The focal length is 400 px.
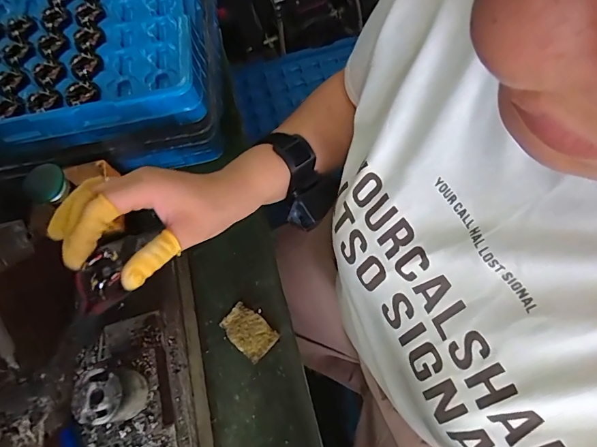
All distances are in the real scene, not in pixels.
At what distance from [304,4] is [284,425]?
0.80 meters

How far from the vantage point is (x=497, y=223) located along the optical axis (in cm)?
22.6

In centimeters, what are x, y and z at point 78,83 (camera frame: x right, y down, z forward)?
(-22.0, -14.0, 39.8)

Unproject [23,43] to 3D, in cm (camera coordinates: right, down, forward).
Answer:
(-29.7, -19.5, 43.1)

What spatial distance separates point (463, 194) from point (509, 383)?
0.11 metres

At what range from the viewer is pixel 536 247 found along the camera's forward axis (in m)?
0.21

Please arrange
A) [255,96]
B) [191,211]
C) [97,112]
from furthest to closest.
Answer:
[255,96], [97,112], [191,211]

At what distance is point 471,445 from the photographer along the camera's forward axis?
253 mm

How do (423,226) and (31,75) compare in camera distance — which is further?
(31,75)

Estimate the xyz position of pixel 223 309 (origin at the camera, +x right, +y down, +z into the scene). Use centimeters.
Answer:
(-7.4, 8.5, 39.4)

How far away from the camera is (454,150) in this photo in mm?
241

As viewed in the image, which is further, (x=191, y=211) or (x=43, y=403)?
(x=191, y=211)

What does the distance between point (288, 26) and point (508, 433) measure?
2.780 feet

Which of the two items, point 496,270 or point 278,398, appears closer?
point 496,270

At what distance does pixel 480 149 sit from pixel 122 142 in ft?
1.13

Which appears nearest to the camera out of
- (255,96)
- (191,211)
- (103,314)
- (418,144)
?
(418,144)

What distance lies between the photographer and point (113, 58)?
41.1 cm

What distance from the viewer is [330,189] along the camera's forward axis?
1.262 ft

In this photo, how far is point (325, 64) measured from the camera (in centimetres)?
82.7

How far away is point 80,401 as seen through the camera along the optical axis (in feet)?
0.85

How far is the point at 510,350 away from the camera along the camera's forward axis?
8.80 inches

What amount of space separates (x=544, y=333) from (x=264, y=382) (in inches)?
9.53

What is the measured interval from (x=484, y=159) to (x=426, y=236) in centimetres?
6.3
